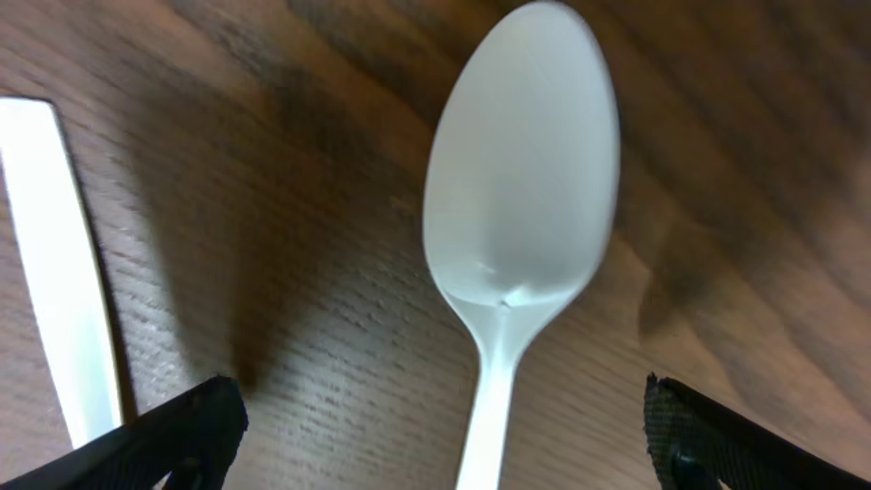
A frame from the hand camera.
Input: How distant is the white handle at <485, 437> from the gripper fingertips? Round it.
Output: 3 centimetres from the fingertips.
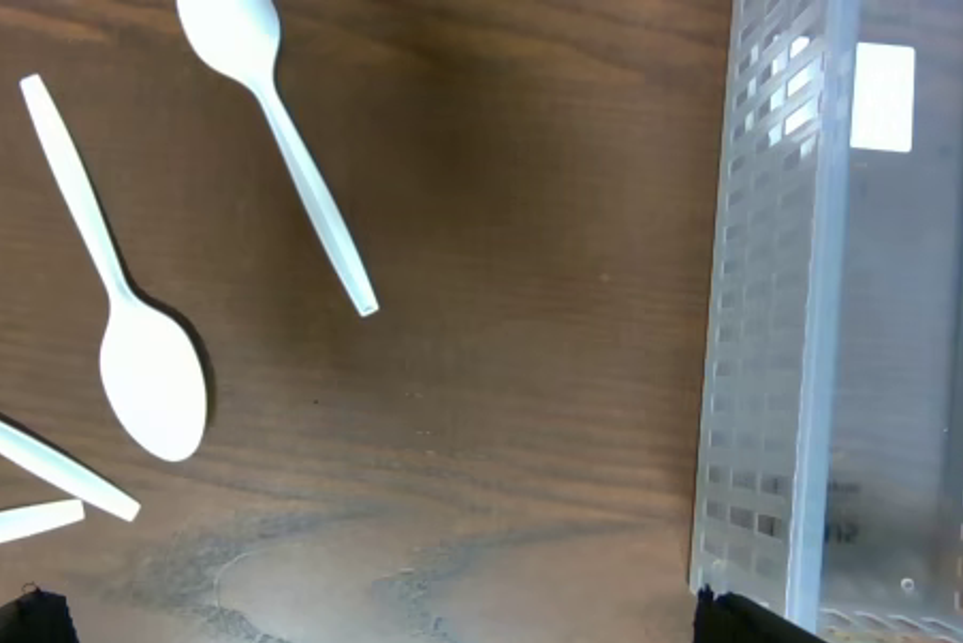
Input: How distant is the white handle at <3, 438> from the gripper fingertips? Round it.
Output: 24 centimetres from the fingertips.
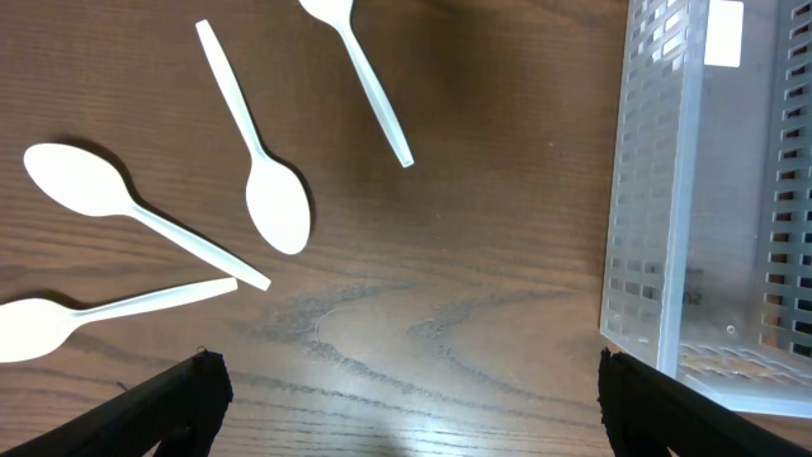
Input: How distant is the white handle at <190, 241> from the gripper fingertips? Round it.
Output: 23 centimetres from the fingertips.
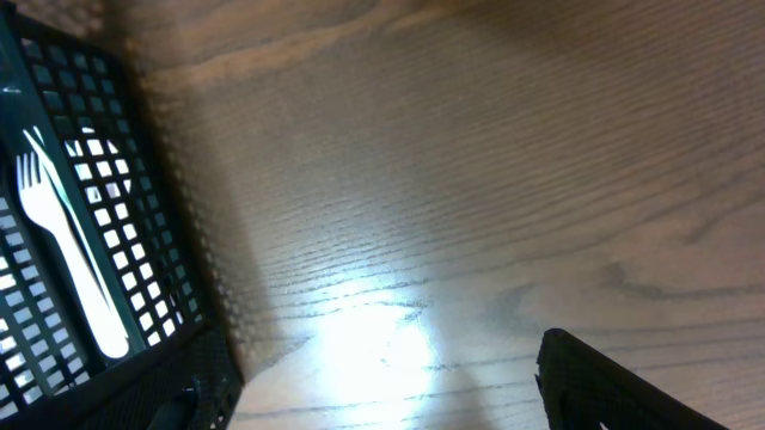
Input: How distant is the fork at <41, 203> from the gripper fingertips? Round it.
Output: 29 centimetres from the fingertips.
